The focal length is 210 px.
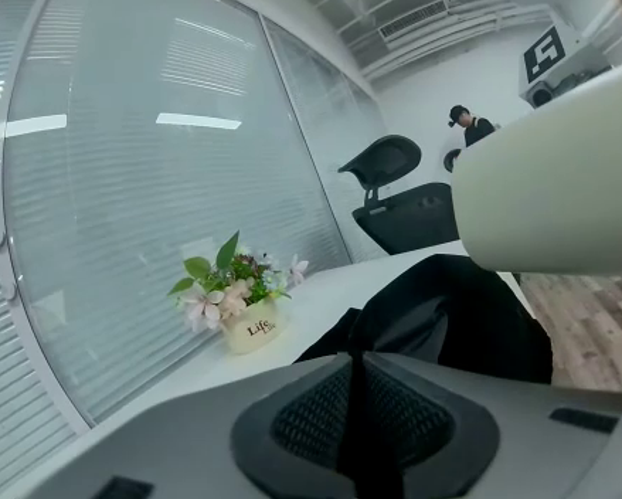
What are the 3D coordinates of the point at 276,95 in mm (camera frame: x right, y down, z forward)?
(-192, -743, 919)

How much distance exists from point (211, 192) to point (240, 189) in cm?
10.2

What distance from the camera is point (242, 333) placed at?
37.0cm

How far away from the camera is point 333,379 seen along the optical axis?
0.290 feet

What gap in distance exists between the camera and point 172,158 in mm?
526

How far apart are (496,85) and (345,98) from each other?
2216 millimetres

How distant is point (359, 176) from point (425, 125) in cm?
246.9

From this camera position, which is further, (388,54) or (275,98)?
(388,54)

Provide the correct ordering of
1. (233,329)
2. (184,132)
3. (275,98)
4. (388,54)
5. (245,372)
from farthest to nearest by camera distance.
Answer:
(388,54) > (275,98) > (184,132) > (233,329) > (245,372)

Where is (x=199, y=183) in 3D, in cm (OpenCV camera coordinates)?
(-32.1, -18.2, 57.7)

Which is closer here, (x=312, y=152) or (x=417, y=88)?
(x=312, y=152)

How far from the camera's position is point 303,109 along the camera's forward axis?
1.071 m

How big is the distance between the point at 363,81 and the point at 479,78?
5.240 ft

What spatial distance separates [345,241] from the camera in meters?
1.044

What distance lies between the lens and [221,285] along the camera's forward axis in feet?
1.185

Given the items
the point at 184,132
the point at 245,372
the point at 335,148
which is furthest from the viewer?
the point at 335,148

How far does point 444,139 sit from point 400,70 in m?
1.252

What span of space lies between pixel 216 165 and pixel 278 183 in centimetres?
25.2

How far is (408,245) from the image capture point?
2.706 feet

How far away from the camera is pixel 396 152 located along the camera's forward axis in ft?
2.063

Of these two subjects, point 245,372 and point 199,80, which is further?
point 199,80

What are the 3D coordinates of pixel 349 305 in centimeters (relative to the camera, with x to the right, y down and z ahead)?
(7.3, 11.1, 40.8)

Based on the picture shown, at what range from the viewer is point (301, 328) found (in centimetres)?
39.6
